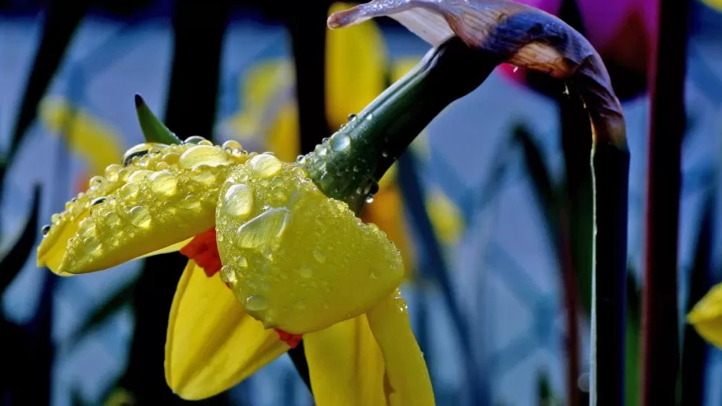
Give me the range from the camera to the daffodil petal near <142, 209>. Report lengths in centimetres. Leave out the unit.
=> 16.6
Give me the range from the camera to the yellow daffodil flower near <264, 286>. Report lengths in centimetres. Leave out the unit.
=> 15.4
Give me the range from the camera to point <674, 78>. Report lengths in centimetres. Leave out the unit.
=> 21.4
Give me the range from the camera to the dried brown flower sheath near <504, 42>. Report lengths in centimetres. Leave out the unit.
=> 16.1
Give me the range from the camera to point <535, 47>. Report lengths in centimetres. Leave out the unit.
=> 16.2
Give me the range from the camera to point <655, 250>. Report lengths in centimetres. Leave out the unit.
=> 21.6
